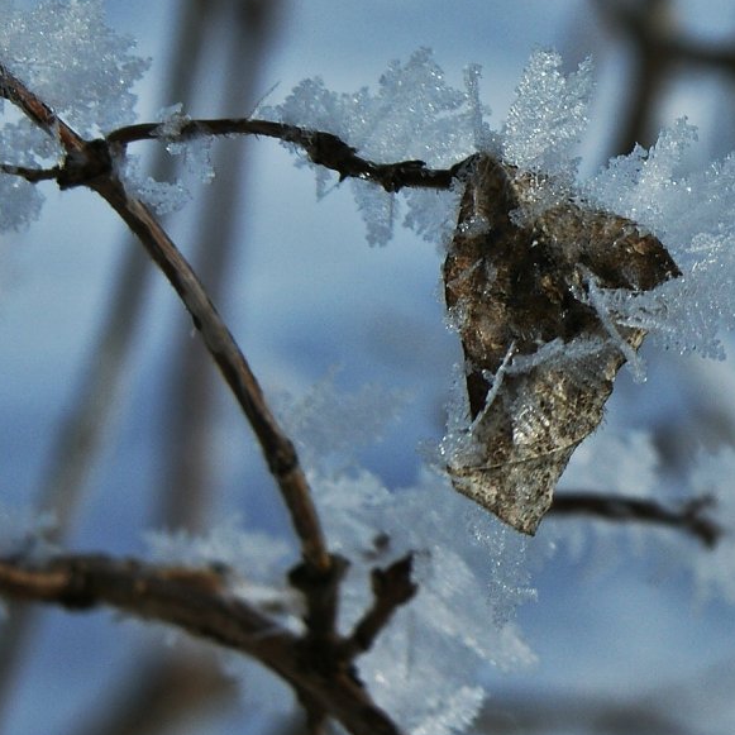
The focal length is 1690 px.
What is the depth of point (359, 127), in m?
0.144
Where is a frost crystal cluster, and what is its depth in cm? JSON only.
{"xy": [12, 38], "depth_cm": 14.4}
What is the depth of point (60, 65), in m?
0.146
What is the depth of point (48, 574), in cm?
19.0
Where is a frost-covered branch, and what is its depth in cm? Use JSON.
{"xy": [170, 265], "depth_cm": 14.4}
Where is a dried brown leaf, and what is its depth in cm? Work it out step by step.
Location: (525, 315)
Edge pixels: (518, 528), (548, 180)
Size in pixels = √((548 − 518)² + (528 − 180)²) = 349 px
Actual size ≈ 2.8 cm
Distance from the camera = focal length × actual size ÷ size in pixels = 1690 × 2.8 ÷ 349 = 13.6 cm
